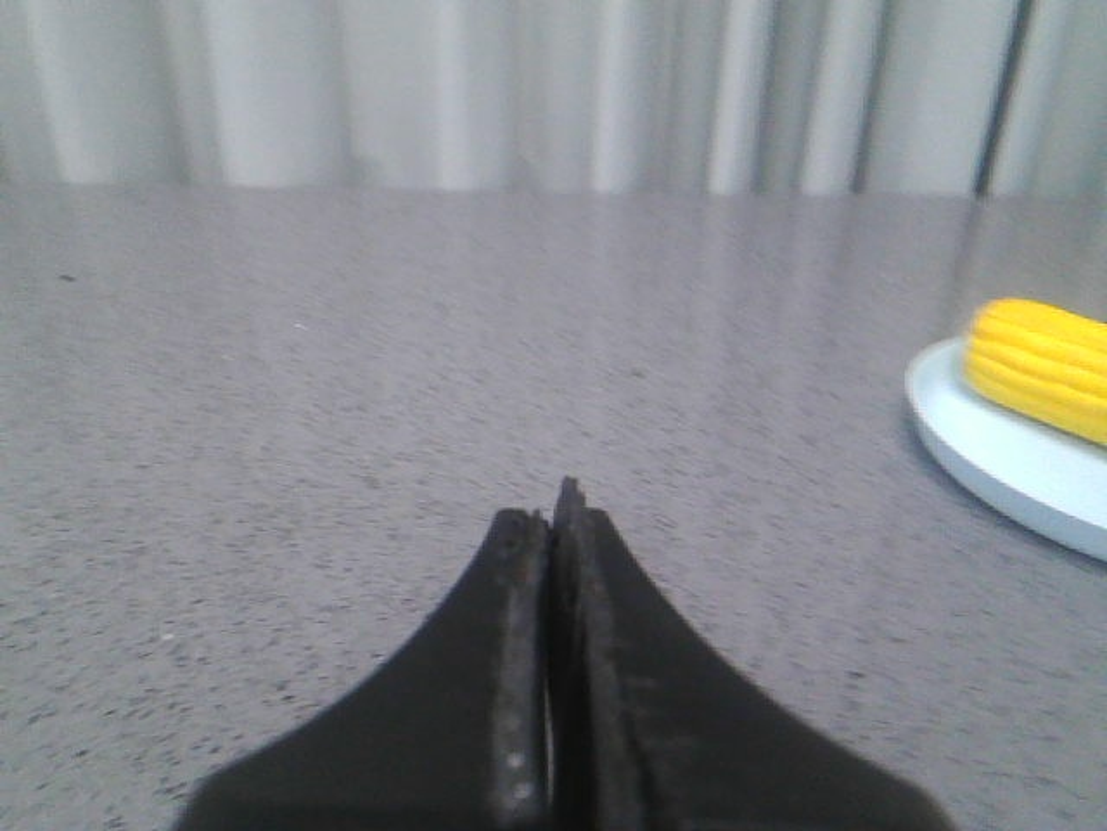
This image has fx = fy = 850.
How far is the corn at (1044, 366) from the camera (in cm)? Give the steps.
Actual size ≈ 5.1 cm
Edges: (1028, 415), (1064, 310)
Size in pixels = √((1064 - 1028)² + (415 - 310)²) = 111 px
Distance from the camera = focal length · actual size / size in pixels = 850 · 5.1 / 111 = 39.1 cm
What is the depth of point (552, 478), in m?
0.354
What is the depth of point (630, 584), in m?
0.096
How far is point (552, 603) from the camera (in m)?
0.108
